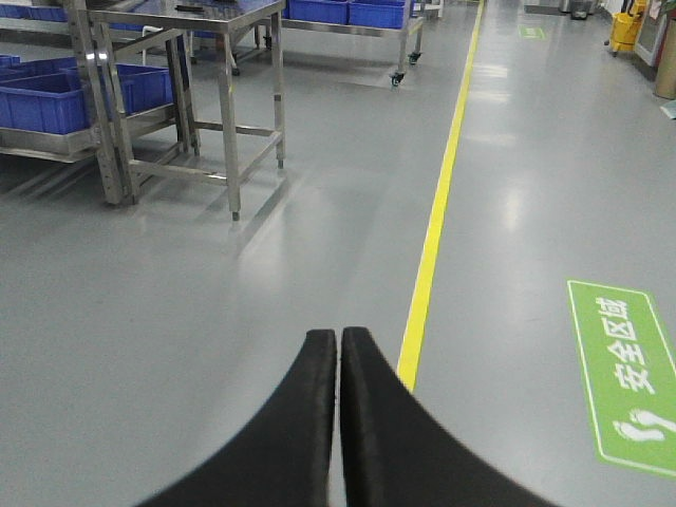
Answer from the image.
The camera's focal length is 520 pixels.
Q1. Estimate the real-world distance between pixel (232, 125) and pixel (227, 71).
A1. 0.20 m

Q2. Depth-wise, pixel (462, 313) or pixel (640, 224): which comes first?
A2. pixel (462, 313)

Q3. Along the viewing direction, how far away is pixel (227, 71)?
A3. 1.84 m

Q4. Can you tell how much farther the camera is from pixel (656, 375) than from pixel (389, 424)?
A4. 1.42 m

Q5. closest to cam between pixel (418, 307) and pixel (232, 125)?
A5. pixel (418, 307)

